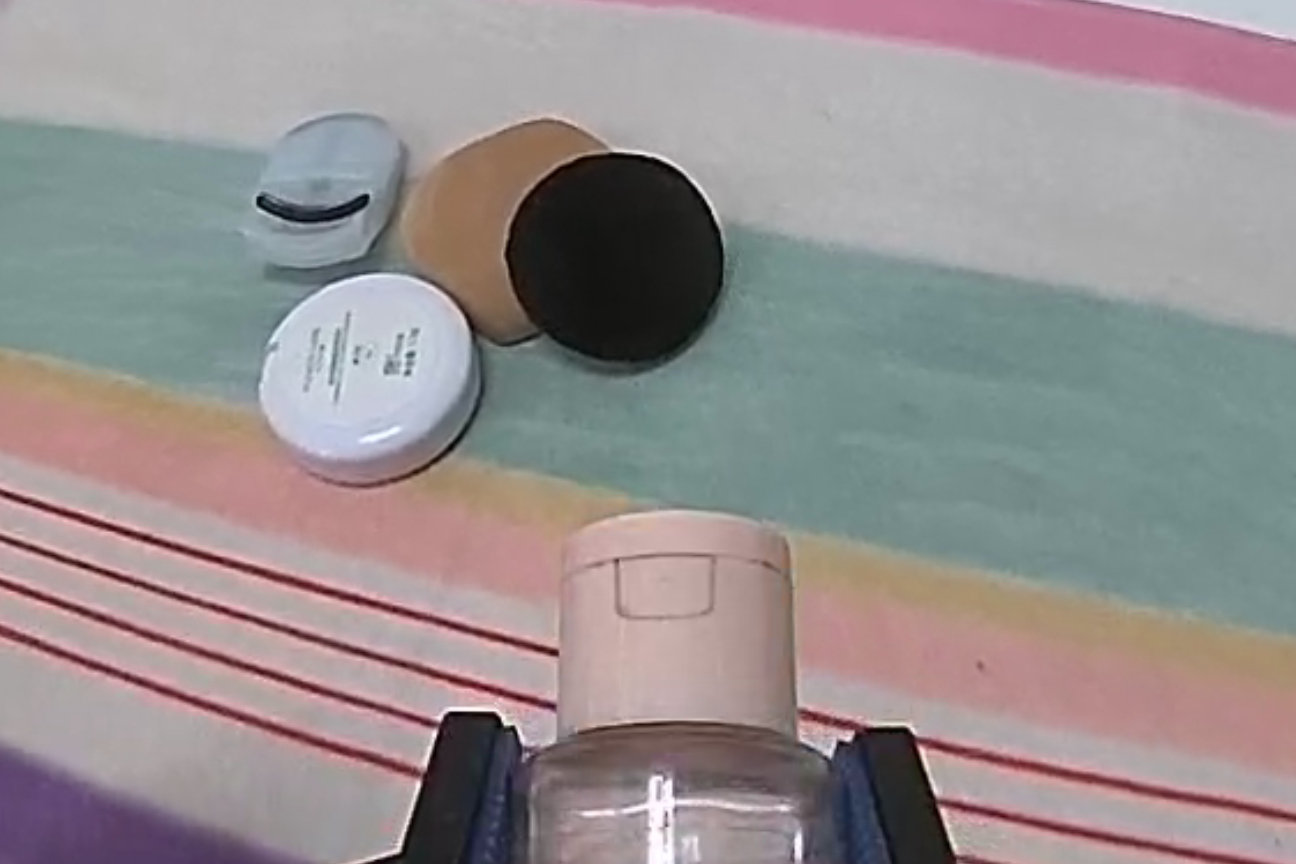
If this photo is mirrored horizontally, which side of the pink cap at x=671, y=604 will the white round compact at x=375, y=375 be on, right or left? Right.
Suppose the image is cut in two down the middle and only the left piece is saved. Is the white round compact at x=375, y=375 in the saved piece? Yes.
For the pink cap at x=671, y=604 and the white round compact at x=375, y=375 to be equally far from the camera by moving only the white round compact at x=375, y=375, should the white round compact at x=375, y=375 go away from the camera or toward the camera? Toward the camera.
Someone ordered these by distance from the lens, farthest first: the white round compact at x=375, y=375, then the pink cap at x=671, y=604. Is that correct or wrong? Correct.
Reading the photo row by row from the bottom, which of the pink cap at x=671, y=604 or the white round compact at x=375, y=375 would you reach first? The pink cap.
